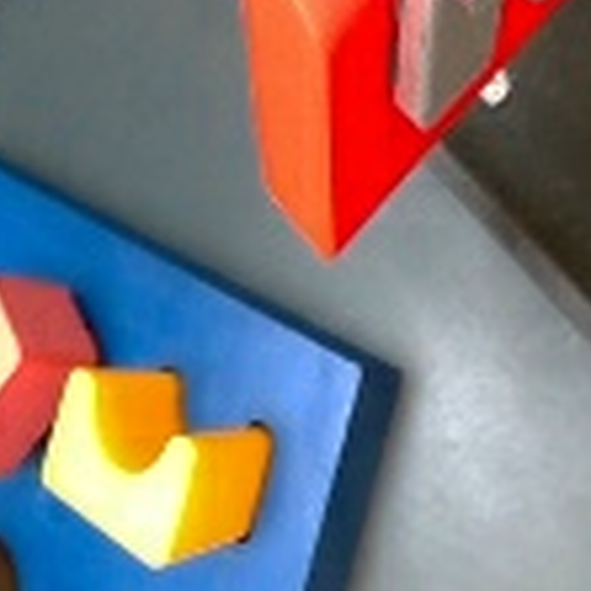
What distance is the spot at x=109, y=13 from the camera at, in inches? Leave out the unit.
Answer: 15.4
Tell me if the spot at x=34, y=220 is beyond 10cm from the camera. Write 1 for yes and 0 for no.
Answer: 1
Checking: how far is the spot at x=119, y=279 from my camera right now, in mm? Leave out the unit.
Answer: 318
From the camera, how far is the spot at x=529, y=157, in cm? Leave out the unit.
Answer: 30.1
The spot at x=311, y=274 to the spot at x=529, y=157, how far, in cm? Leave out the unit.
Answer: 9.4
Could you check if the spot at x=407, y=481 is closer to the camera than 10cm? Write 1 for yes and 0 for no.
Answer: 0
